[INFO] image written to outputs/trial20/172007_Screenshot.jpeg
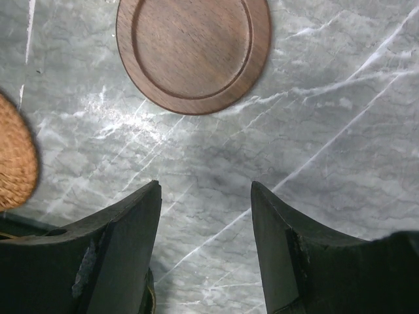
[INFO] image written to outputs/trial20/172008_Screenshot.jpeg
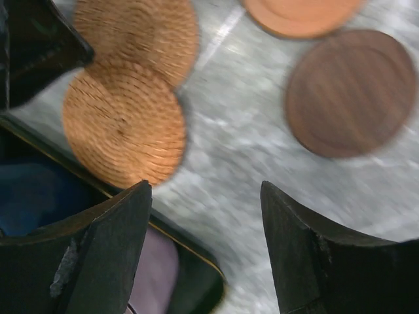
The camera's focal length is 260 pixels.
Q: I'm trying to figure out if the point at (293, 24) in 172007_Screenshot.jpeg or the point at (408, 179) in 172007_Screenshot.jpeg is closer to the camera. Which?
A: the point at (293, 24) in 172007_Screenshot.jpeg
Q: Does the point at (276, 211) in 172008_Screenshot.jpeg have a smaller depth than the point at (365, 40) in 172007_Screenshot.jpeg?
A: yes
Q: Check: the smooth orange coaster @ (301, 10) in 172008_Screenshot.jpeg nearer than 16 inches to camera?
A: yes
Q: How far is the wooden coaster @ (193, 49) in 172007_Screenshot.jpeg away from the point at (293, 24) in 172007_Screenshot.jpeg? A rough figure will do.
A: around 2 inches
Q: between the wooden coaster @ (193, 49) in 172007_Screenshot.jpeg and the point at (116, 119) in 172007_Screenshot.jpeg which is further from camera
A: the point at (116, 119) in 172007_Screenshot.jpeg
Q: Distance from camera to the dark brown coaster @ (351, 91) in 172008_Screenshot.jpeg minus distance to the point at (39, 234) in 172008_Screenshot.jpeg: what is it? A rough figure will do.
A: around 4 inches
